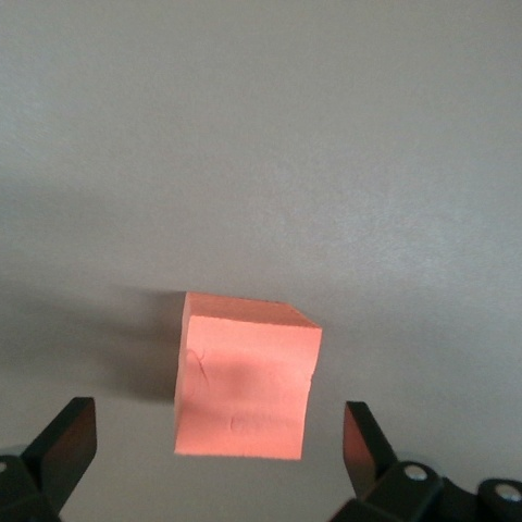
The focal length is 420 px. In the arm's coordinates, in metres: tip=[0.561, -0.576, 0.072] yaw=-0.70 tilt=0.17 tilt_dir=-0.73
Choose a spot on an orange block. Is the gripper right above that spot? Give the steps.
Orange block: at (246, 376)
Going straight down, the gripper lands at: (216, 408)
Gap right in the image ≈ 0.012 m
Gap up in the image ≈ 0.013 m
Image right, in the arm's axes = (cos(yaw), sin(yaw)) = (cos(-0.70), sin(-0.70)) = (0.765, -0.644)
Image up, in the arm's axes = (-sin(yaw), cos(yaw)) = (0.644, 0.765)
Move = gap right * image right + gap up * image up = 0.012 * (0.765, -0.644) + 0.013 * (0.644, 0.765) = (0.018, 0.002) m
Target = tip + move = (0.561, -0.576) + (0.018, 0.002) = (0.579, -0.574) m
Distance to move = sqrt(0.018^2 + 0.002^2) = 0.018 m
Lined up (within 0.02 m)? 0.018 < 0.02, so yes
